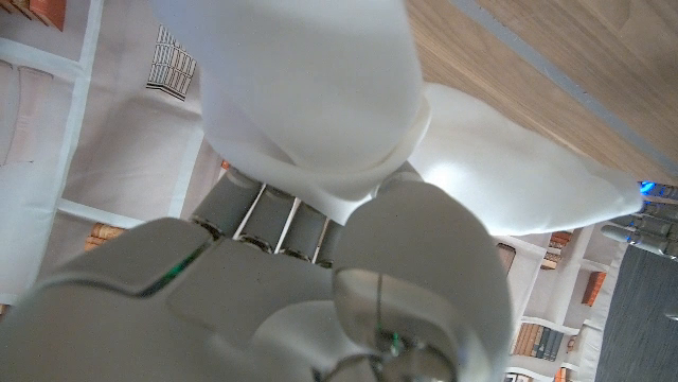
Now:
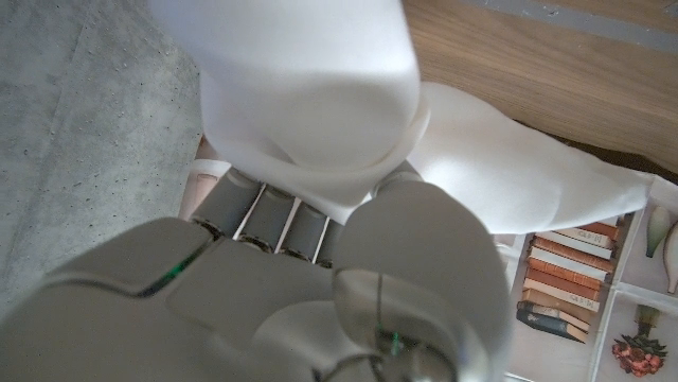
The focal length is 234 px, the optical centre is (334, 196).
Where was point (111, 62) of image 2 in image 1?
out of view
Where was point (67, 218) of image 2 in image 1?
out of view
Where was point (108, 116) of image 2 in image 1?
out of view
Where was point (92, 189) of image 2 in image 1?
out of view
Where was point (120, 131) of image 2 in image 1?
out of view
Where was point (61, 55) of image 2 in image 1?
out of view
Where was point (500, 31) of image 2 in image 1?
out of view
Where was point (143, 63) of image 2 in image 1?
out of view
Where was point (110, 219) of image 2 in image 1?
out of view
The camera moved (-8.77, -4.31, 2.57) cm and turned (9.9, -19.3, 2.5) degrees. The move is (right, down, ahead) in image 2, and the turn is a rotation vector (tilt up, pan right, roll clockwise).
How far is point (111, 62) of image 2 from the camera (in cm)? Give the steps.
Match in image 1: out of view, so can't triangulate
Depth ~ 38.4 cm
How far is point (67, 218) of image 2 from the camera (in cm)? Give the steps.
Match in image 1: out of view, so can't triangulate
Depth ~ 38.7 cm
